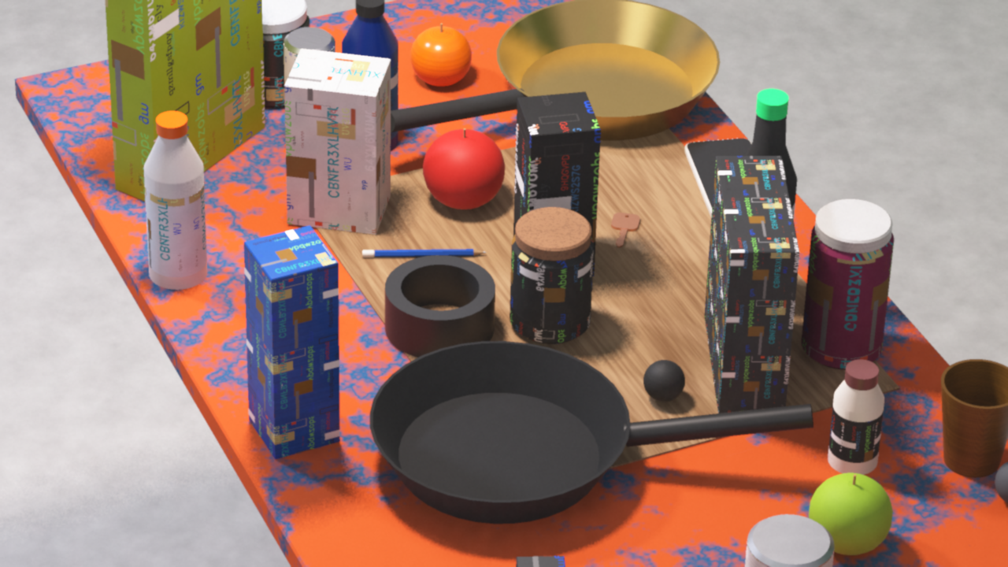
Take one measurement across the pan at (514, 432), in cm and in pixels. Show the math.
Real size ≈ 36.7 cm
Endpoints: (371, 432), (772, 432)
Size in pixels = 772 − 371 = 401 px
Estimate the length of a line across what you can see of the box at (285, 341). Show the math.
Real size ≈ 8.9 cm
Endpoints: (246, 343), (338, 340)
Size in pixels = √((338 − 246)² + (343 − 340)²) = 92 px
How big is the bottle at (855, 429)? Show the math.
Real size ≈ 11.0 cm
Endpoints: (851, 473), (862, 360)
Size in pixels = √((862 − 851)² + (473 − 360)²) = 114 px
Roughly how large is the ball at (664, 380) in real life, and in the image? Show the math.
Real size ≈ 3.9 cm
Endpoints: (664, 360), (664, 401)
Size in pixels = 401 − 360 = 41 px
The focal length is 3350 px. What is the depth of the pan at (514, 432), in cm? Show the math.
Distance from the camera = focal length × real size / size in pixels = 3350 × 36.7 / 401 = 306.6 cm
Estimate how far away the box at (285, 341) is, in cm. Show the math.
Distance from the camera = focal length × real size / size in pixels = 3350 × 8.9 / 92 = 324.1 cm
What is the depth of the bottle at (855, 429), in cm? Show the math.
Distance from the camera = focal length × real size / size in pixels = 3350 × 11.0 / 114 = 323.2 cm
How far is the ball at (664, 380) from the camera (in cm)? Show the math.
Distance from the camera = focal length × real size / size in pixels = 3350 × 3.9 / 41 = 318.7 cm
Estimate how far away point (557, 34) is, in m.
3.680
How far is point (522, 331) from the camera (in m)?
3.248
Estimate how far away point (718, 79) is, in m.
5.302
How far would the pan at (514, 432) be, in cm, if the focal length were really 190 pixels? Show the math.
Distance from the camera = focal length × real size / size in pixels = 190 × 36.7 / 401 = 17.4 cm
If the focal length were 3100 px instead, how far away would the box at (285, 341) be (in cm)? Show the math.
Distance from the camera = focal length × real size / size in pixels = 3100 × 8.9 / 92 = 299.9 cm
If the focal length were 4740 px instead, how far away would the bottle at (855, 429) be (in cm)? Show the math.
Distance from the camera = focal length × real size / size in pixels = 4740 × 11.0 / 114 = 457.4 cm
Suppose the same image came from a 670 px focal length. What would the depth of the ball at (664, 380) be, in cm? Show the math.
Distance from the camera = focal length × real size / size in pixels = 670 × 3.9 / 41 = 63.7 cm
